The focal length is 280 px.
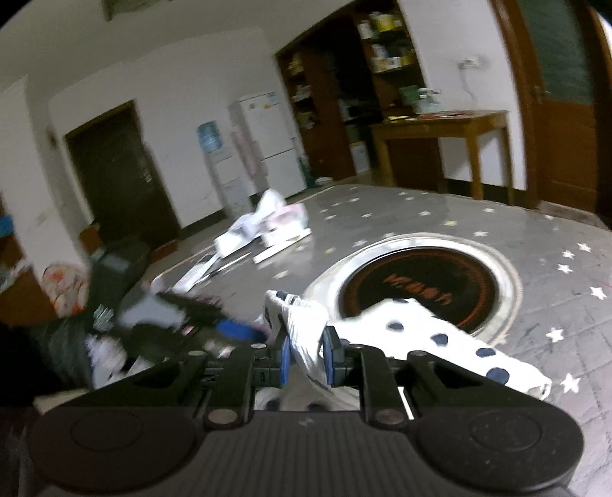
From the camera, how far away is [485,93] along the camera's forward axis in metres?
1.51

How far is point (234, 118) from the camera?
3252 millimetres

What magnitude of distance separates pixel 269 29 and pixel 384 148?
10.044 feet

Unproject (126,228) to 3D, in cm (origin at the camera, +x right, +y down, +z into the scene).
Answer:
(-234.8, -48.4, 316.0)

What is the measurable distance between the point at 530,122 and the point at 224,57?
11.980ft

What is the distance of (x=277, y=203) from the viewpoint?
2.103 ft

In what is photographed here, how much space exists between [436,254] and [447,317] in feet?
0.50

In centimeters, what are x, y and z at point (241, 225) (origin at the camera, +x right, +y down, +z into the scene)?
(-16.0, -9.9, 68.4)

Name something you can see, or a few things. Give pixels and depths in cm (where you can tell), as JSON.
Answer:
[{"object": "round hob", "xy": [421, 291], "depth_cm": 37.4}, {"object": "spotted garment", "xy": [428, 337]}, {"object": "desk", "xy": [555, 275]}]

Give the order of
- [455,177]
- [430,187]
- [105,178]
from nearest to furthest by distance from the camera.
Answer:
[455,177] → [430,187] → [105,178]

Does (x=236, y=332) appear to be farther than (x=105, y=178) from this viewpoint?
No

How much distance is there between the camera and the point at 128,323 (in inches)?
8.20

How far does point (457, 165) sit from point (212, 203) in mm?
2976

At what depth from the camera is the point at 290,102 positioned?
359.1cm

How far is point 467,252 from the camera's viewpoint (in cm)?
41.3

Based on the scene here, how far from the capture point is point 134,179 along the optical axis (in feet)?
9.98

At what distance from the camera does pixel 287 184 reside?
3524mm

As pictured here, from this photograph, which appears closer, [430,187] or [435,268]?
[435,268]
